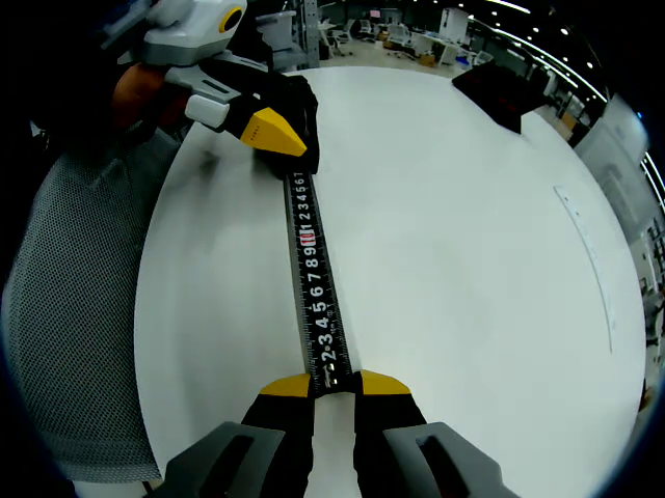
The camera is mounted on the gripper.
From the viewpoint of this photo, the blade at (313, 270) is 139 mm away.
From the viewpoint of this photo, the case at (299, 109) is 153 mm away.
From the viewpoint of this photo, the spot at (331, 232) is 163 mm away.
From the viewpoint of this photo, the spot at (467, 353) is 122 mm away.
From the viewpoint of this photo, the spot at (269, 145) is 147 mm away.
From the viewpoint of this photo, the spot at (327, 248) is 158 mm away.
